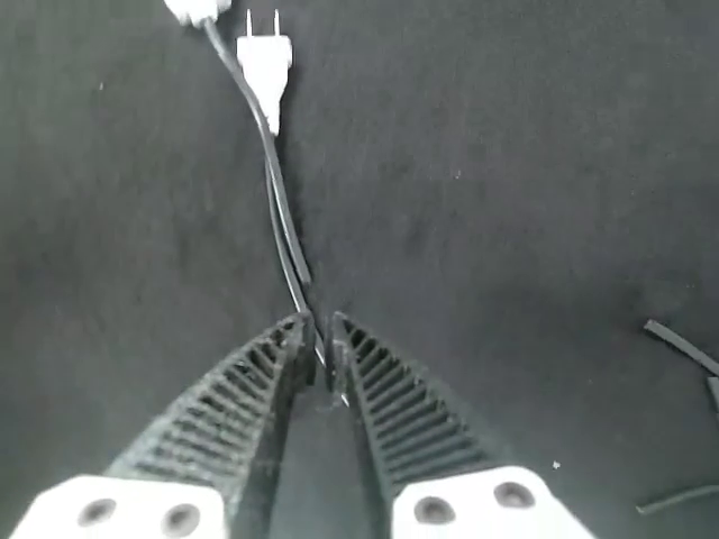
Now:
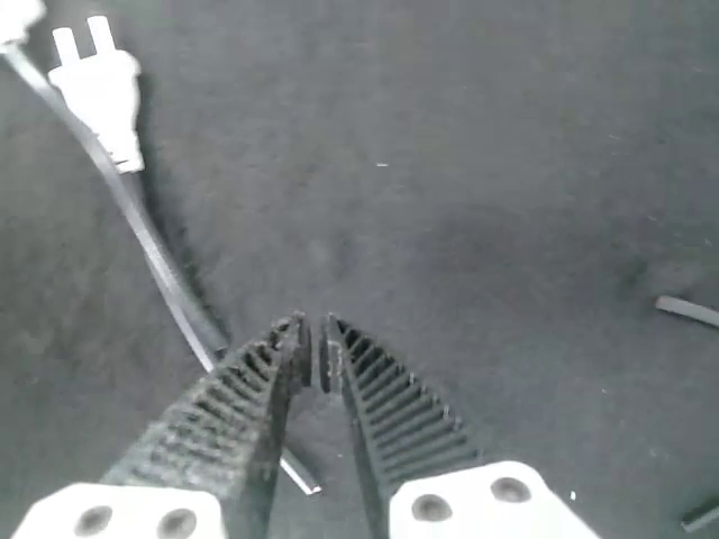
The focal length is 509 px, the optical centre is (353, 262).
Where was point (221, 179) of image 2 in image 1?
[330, 155]
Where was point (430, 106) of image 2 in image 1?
[499, 136]
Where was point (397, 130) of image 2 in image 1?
[470, 148]
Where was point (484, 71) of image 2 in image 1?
[543, 120]
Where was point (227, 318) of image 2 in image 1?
[311, 261]
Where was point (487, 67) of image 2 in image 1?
[545, 118]
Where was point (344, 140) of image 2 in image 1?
[429, 147]
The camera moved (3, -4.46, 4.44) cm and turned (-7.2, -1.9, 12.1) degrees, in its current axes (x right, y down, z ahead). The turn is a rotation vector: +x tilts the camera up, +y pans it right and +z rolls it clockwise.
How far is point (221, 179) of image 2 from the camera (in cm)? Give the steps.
In image 1: (330, 155)
Lens distortion: small
With the camera's turn undone = (330, 155) rotated by (7.2, 1.9, -12.1) degrees = (317, 93)
Parallax in x = 317 - 221 = 96 px
Pixels from centre = 317 - 353 = -36 px
Depth = (focal length * move right - pixels from centre * move ahead) / parallax = (509 * 3 - (-36) * 4.44) / 96 = (1527 - (-159.84)) / 96 = 1686.84 / 96 = 17.6 cm
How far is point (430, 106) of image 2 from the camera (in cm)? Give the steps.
In image 1: (499, 136)
Lens distortion: small
With the camera's turn undone = (499, 136) rotated by (7.2, 1.9, -12.1) degrees = (486, 33)
Parallax in y = 33 - 106 = -73 px
Pixels from centre = 33 - 262 = -229 px
Depth = (focal length * move down - pixels from centre * move ahead) / parallax = (509 * (-4.46) - (-229) * 4.44) / (-73) = (-2270.14 - (-1016.76)) / (-73) = -1253.38 / (-73) = 17.2 cm
